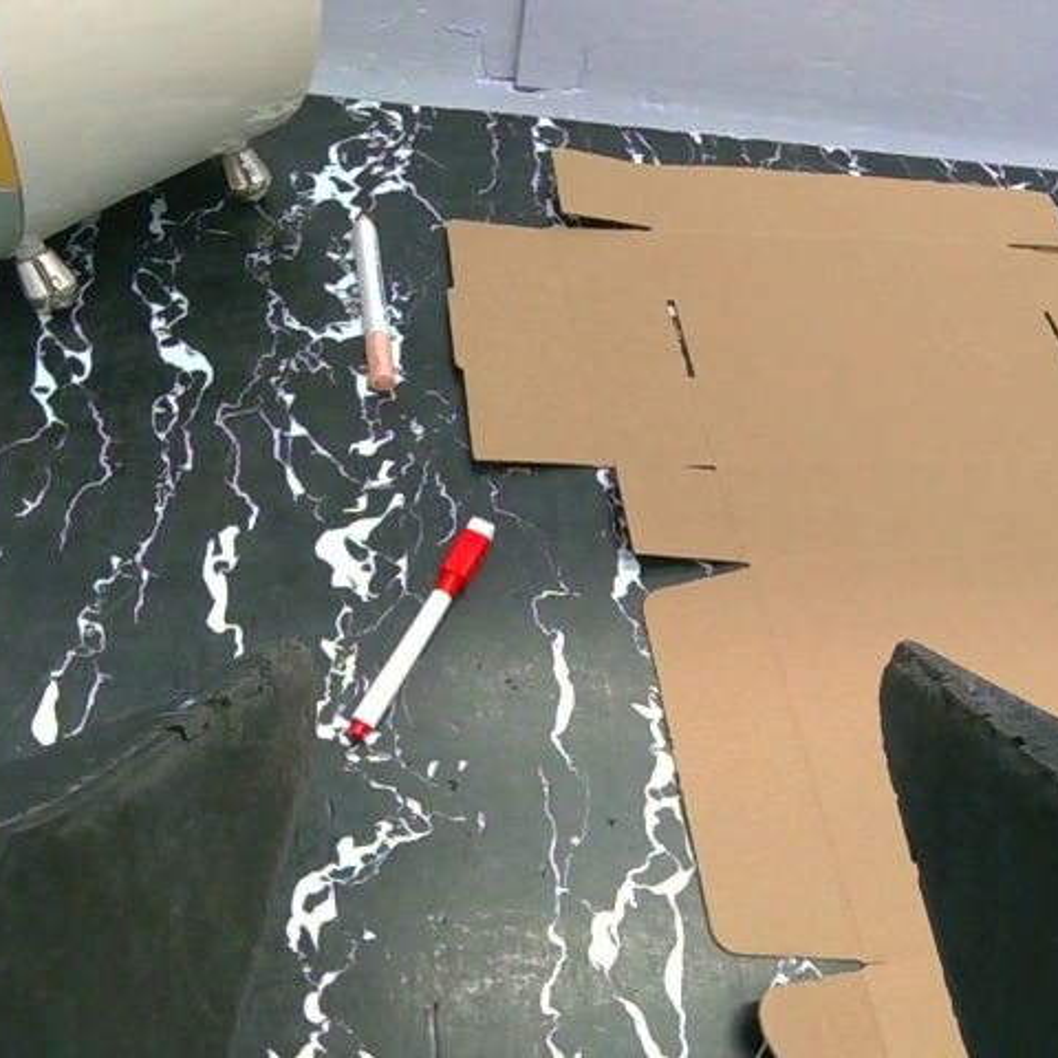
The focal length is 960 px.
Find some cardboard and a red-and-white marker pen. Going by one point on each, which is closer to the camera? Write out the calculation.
Cardboard: at (911, 406), depth ~ 54.1 cm
Red-and-white marker pen: at (474, 538), depth ~ 42.2 cm
Comparison: 42.2 < 54.1
Closer: red-and-white marker pen
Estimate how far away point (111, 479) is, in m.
0.418
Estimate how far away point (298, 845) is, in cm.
34.8
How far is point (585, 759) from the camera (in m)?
0.387
